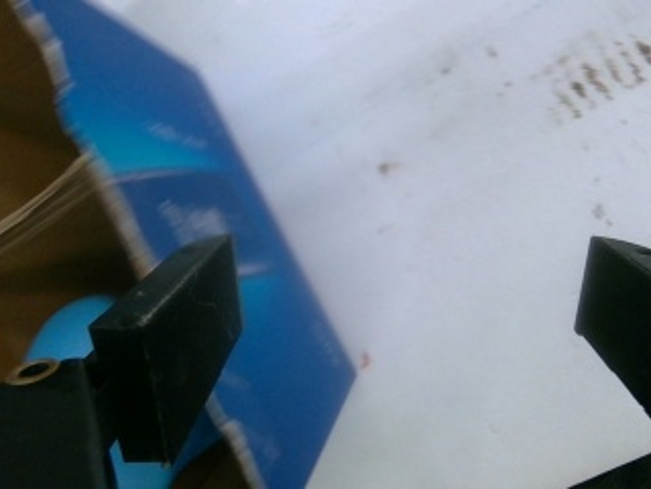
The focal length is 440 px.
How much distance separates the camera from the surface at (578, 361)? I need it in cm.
About 28 cm from the camera.
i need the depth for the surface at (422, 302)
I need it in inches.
12 in.
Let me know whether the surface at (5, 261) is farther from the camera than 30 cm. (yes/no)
no
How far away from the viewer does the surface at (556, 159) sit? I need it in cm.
Looks like 28 cm.
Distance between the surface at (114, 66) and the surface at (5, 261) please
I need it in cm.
Best guess: 10 cm.
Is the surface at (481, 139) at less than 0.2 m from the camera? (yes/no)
no
